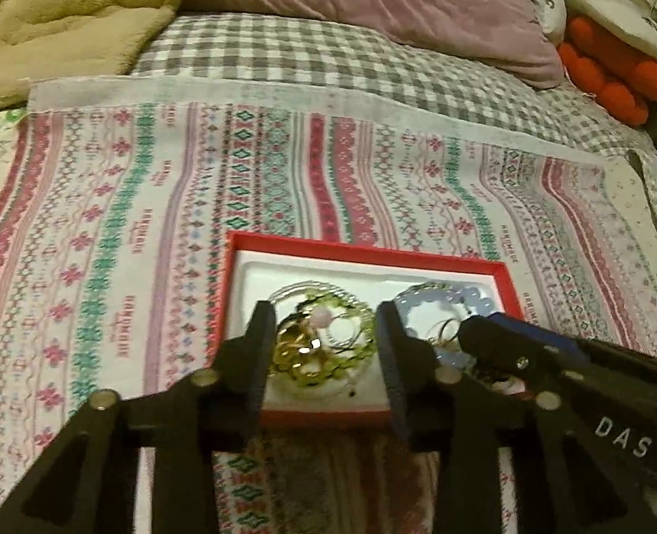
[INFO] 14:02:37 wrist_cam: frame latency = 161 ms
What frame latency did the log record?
161 ms

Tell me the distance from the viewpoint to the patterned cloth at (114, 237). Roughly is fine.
20 cm.

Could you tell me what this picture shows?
A black gripper reaches over a shallow red-edged box of bracelets and other jewelry, which sits on a patterned cloth spread over a bed-like surface with checked fabric.

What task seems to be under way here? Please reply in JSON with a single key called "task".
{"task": "reaching towards a box of jewelry with a gripper, perhaps to pick something up"}

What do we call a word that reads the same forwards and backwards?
It is called a palindrome.

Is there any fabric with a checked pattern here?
Yes, there is checked fabric towards the back.

